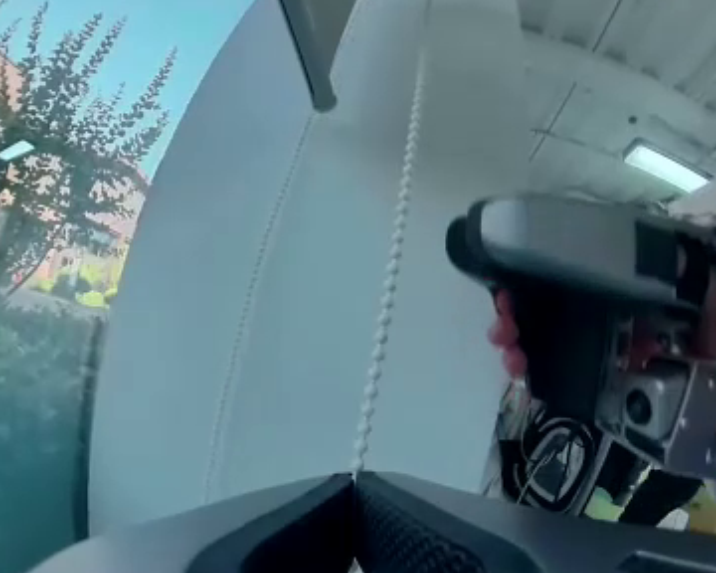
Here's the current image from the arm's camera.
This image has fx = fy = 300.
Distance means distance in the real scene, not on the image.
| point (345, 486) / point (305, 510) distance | 21 mm |
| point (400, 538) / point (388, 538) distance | 7 mm |
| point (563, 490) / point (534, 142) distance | 2311 mm |
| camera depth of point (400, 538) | 65 mm |
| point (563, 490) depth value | 424 mm |
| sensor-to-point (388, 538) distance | 70 mm |
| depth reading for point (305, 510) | 68 mm |
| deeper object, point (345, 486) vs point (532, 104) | point (532, 104) |
